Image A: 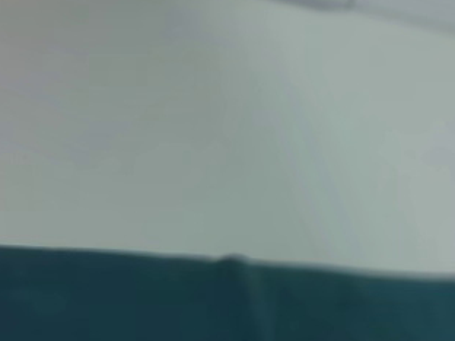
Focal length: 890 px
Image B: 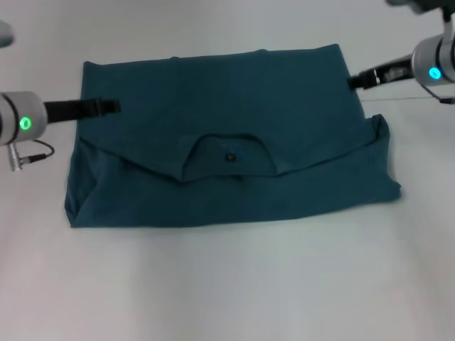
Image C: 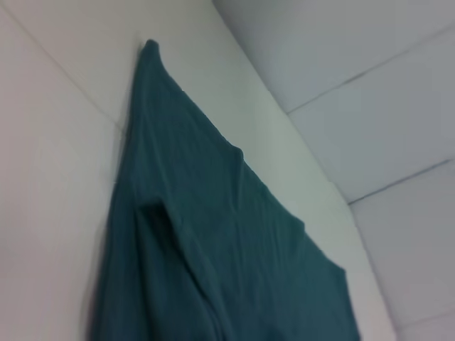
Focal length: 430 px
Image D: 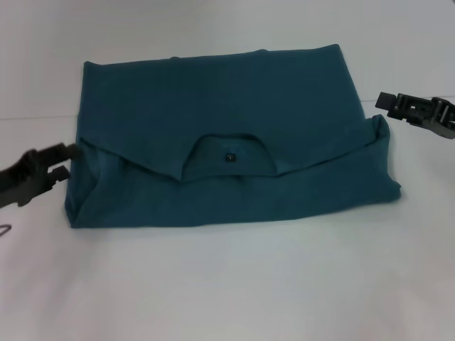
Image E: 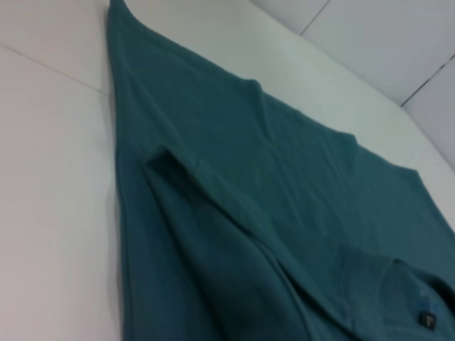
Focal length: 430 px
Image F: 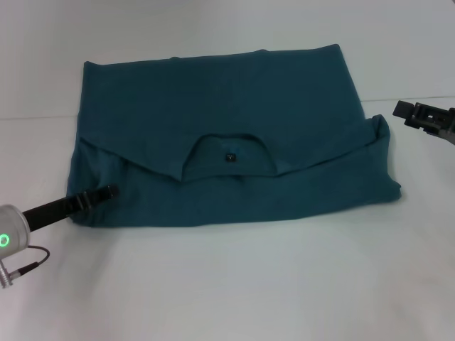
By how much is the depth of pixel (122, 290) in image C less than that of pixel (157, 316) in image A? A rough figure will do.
17 centimetres
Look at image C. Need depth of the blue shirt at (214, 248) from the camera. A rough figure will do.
39 centimetres
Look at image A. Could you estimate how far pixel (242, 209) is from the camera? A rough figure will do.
54 centimetres
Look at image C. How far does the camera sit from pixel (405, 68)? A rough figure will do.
97 centimetres
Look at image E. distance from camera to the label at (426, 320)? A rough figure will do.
37 centimetres
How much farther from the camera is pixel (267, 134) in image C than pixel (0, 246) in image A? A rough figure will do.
36 centimetres
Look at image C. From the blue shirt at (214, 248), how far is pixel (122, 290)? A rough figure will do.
15 centimetres
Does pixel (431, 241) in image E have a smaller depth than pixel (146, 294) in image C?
No
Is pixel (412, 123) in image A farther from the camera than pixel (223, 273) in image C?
Yes
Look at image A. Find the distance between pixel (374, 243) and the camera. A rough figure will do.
56 centimetres
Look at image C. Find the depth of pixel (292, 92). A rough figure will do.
100 centimetres
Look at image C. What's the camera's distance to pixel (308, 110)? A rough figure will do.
103 centimetres
